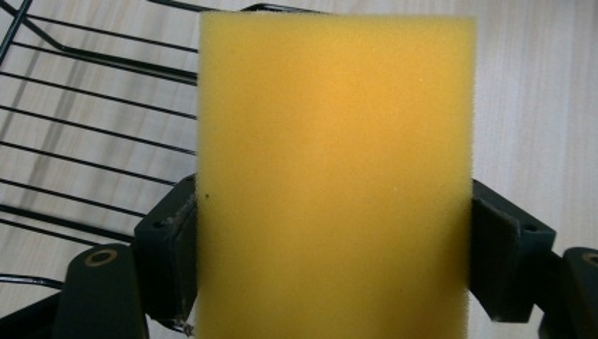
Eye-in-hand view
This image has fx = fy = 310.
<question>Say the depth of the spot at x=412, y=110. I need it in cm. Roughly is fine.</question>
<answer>7</answer>
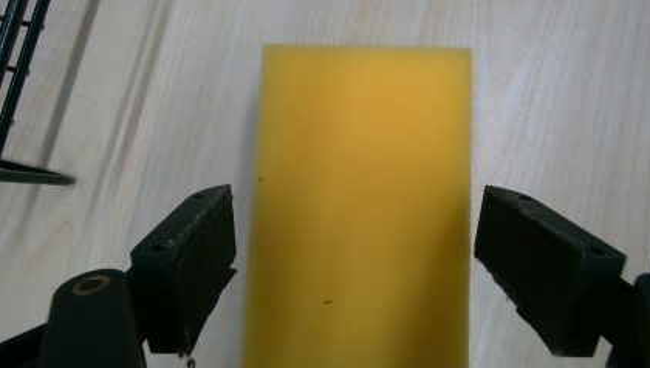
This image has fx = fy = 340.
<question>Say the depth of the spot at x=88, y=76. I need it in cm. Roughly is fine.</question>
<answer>15</answer>
